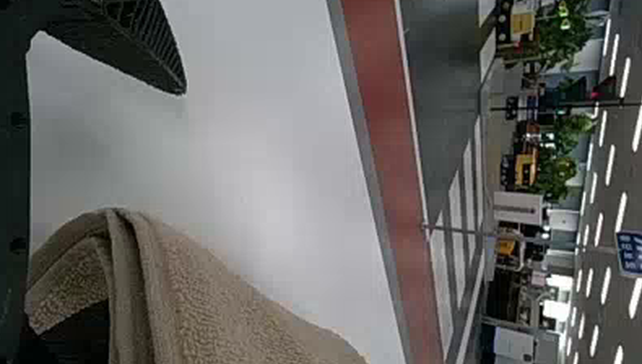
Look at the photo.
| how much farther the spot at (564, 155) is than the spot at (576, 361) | 1.9m. |
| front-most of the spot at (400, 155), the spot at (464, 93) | The spot at (400, 155). |
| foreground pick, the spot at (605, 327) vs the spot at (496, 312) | The spot at (605, 327). |
